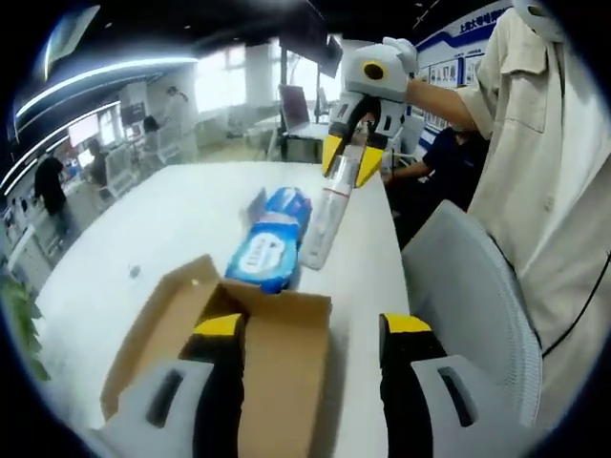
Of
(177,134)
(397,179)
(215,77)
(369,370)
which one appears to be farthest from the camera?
(215,77)

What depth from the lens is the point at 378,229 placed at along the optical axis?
0.485 m

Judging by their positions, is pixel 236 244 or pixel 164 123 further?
pixel 164 123

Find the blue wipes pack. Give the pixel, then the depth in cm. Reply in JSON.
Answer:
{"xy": [269, 237], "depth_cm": 40.6}

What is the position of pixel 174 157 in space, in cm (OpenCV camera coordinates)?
(-222.8, -112.1, 254.4)

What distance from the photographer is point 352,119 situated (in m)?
0.215

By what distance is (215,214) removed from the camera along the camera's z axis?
0.534 meters

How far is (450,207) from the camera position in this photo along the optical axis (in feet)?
1.048

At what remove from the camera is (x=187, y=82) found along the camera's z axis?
3254 mm

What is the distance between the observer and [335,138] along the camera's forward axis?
0.209 meters

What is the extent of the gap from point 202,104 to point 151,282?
5307 millimetres

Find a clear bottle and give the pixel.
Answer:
(327, 215)

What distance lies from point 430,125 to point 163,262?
133.16 inches

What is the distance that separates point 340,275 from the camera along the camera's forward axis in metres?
0.374

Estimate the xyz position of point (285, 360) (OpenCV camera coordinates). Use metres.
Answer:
(-0.038, 0.188, 0.240)

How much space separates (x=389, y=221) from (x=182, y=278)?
493 mm

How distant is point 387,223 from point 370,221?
0.044 m

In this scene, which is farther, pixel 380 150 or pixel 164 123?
pixel 164 123

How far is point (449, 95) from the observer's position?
0.256 m
